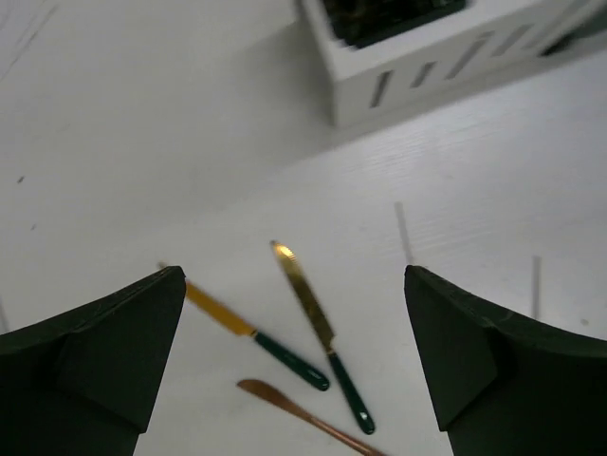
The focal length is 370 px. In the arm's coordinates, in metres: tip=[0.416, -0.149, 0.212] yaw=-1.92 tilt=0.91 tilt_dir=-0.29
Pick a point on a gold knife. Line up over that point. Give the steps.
Gold knife: at (287, 260)
Where the gripper would land: (316, 255)
Gap right in the image ≈ -0.026 m
Gap up in the image ≈ -0.005 m
Image right, in the arm's axes = (cos(yaw), sin(yaw)) = (cos(-1.92), sin(-1.92)) = (-0.342, -0.940)
Image up, in the arm's axes = (-sin(yaw), cos(yaw)) = (0.940, -0.342)
Move = gap right × image right + gap up × image up = -0.026 × (-0.342, -0.940) + (-0.005) × (0.940, -0.342) = (0.004, 0.026) m
New position = tip + move = (0.416, -0.149) + (0.004, 0.026) = (0.420, -0.123) m
Length of the move = √(0.004² + 0.026²) = 0.026 m
Already lined up (within 0.02 m)? 0.026 ≥ 0.02, so no
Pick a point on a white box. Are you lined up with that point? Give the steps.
White box: at (420, 62)
Where the gripper would land: (316, 255)
Gap right in the image ≈ 0.070 m
Gap up in the image ≈ 0.121 m
Image right, in the arm's axes = (cos(yaw), sin(yaw)) = (cos(-1.92), sin(-1.92)) = (-0.342, -0.940)
Image up, in the arm's axes = (-sin(yaw), cos(yaw)) = (0.940, -0.342)
Move = gap right × image right + gap up × image up = 0.070 × (-0.342, -0.940) + 0.121 × (0.940, -0.342) = (0.090, -0.107) m
New position = tip + move = (0.416, -0.149) + (0.090, -0.107) = (0.506, -0.256) m
Length of the move = √(0.090² + (-0.107)²) = 0.140 m
Lined up (within 0.02 m)? 0.140 ≥ 0.02, so no
